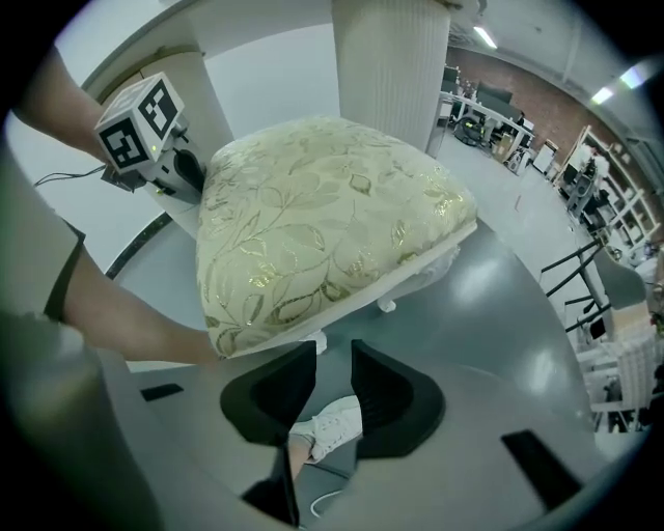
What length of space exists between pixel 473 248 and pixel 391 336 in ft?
1.688

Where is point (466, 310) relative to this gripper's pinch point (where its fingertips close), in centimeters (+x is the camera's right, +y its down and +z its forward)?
(44.4, 10.2, 31.1)

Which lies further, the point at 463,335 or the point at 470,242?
the point at 470,242

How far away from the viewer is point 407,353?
1.263 ft

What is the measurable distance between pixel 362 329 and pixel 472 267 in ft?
1.595

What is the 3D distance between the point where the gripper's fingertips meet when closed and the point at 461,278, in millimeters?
588

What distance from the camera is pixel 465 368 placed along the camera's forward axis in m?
0.335

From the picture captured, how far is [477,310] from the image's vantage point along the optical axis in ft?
1.349

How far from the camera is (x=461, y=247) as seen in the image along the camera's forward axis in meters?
0.534

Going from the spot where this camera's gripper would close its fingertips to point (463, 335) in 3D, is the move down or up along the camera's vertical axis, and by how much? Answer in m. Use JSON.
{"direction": "down", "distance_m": 0.171}

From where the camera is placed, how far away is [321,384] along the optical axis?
1.199 ft

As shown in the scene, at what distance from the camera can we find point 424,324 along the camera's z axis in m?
0.418

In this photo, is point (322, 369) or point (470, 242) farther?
point (470, 242)

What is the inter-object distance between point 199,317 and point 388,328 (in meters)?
0.690

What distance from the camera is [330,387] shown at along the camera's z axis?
0.360m

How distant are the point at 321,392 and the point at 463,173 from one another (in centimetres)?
136.9

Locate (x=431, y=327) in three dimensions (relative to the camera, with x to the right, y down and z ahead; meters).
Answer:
(0.292, 0.191, 0.411)

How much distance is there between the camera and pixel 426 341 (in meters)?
0.392

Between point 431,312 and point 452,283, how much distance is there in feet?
0.467

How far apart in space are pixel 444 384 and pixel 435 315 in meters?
0.208

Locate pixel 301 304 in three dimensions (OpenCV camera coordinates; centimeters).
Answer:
(-2.1, 2.6, 9.8)

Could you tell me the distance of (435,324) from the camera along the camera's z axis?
1.356 feet

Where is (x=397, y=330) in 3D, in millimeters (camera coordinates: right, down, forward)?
(186, 195, 420)
